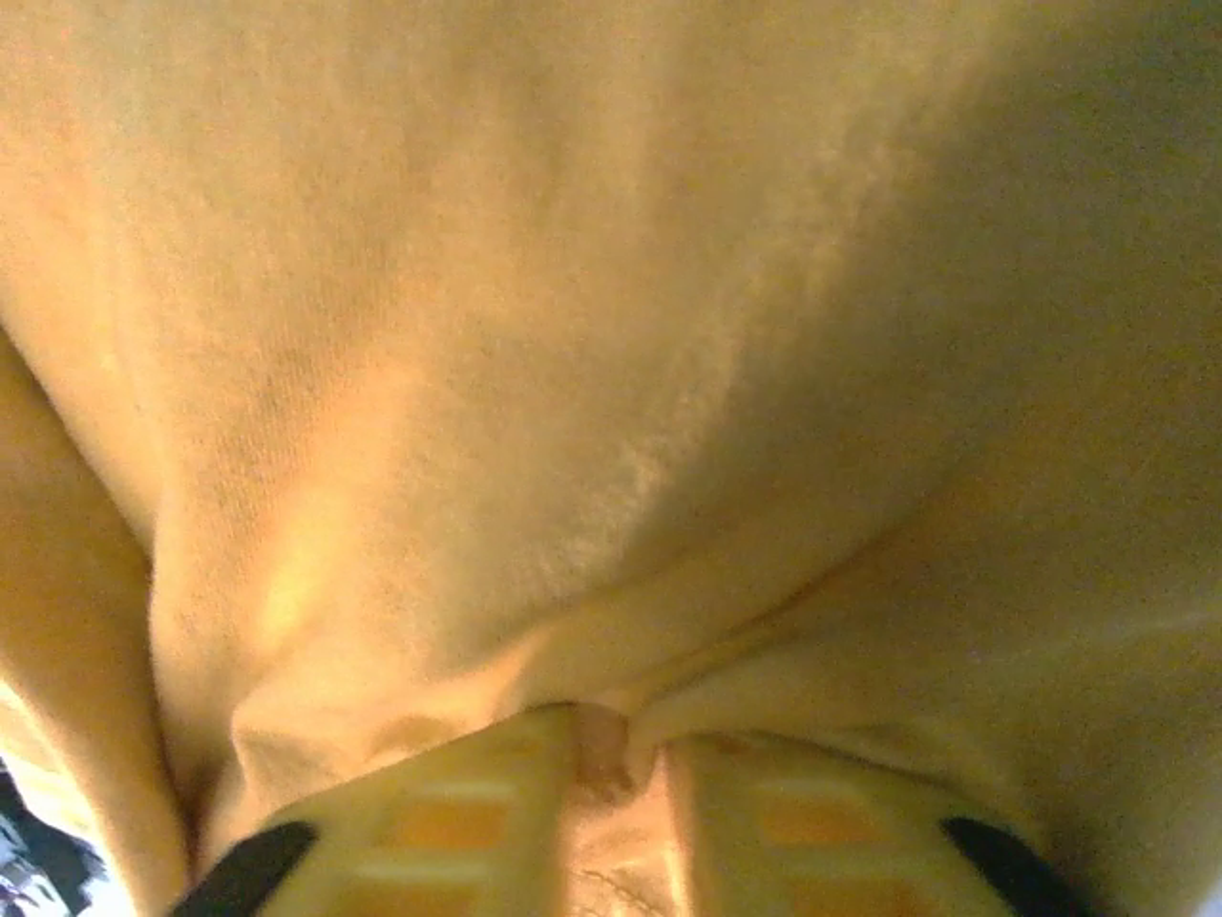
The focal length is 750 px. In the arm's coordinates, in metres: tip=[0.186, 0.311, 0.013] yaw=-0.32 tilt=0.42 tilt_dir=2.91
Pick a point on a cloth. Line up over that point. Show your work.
Cloth: at (676, 363)
Spot straight below the gripper: (624, 744)
Offset right in the picture ≈ 0.007 m
Offset up in the picture ≈ 0.052 m
Picture right, in the arm's axes = (cos(yaw), sin(yaw)) = (cos(-0.32), sin(-0.32)) = (0.949, -0.315)
Picture up, in the arm's axes = (-sin(yaw), cos(yaw)) = (0.315, 0.949)
Move = offset right × picture right + offset up × picture up = 0.007 × (0.949, -0.315) + 0.052 × (0.315, 0.949) = (0.023, 0.047) m
New position = tip + move = (0.186, 0.311) + (0.023, 0.047) = (0.209, 0.358) m
Distance to move = √(0.023² + 0.047²) = 0.052 m
Lined up already (within 0.02 m)? 0.052 ≥ 0.02, so no
